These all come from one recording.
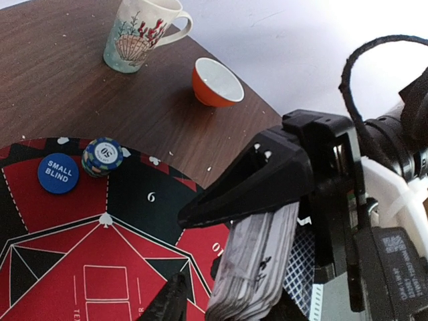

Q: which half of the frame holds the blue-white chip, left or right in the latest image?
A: Left
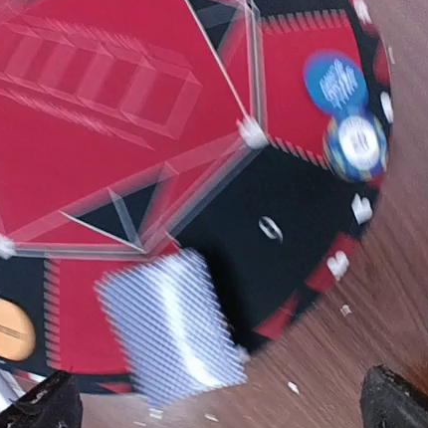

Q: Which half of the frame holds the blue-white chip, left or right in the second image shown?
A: Right
